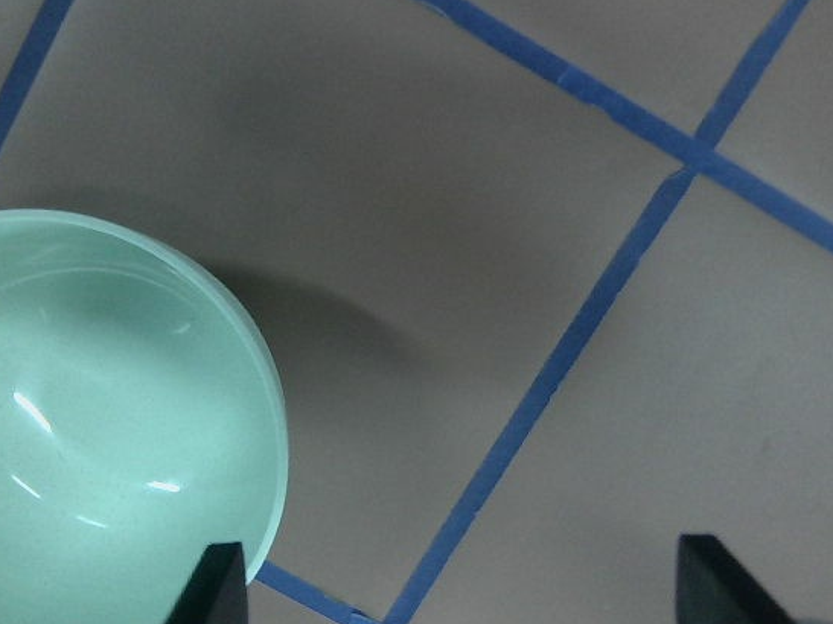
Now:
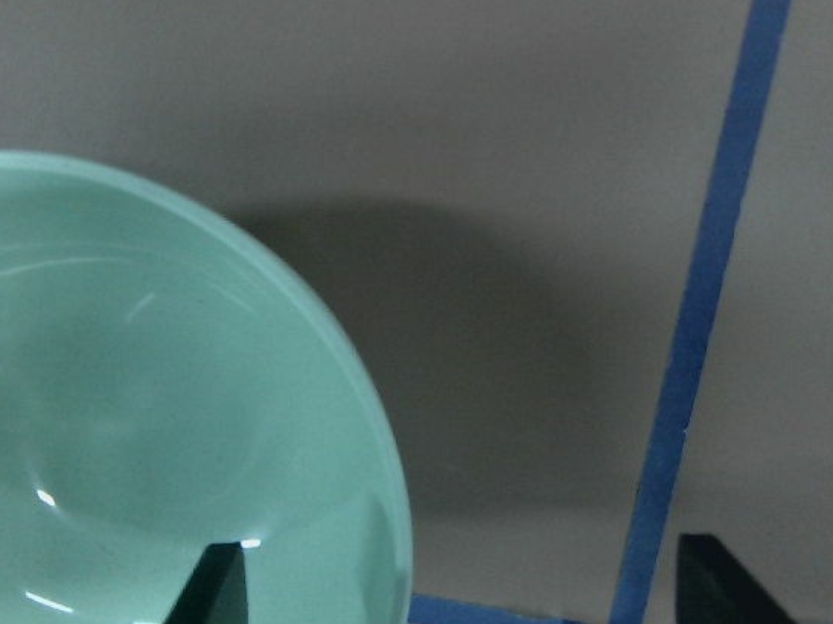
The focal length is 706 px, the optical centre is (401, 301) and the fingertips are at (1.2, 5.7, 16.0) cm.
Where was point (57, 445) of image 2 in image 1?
[56, 381]
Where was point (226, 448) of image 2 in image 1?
[170, 418]
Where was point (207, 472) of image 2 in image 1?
[152, 430]
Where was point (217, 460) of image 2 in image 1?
[162, 424]
